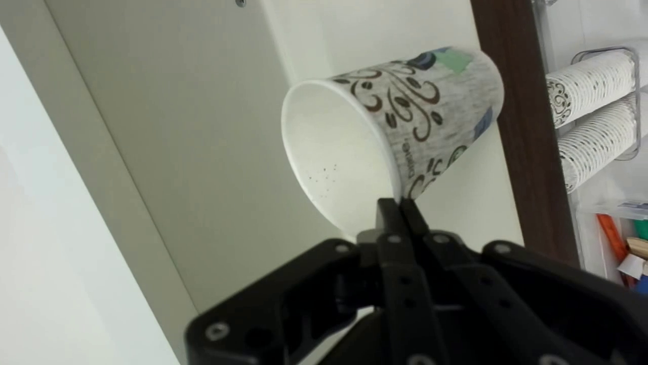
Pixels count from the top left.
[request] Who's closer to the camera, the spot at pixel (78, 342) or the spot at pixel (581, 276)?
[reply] the spot at pixel (581, 276)
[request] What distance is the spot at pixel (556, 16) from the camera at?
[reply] about 74.4 cm
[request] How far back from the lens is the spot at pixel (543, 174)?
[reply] about 28.0 cm
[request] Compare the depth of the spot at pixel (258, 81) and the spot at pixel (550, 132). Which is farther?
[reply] the spot at pixel (258, 81)
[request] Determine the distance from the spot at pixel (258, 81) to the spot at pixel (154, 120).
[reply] about 13.5 cm
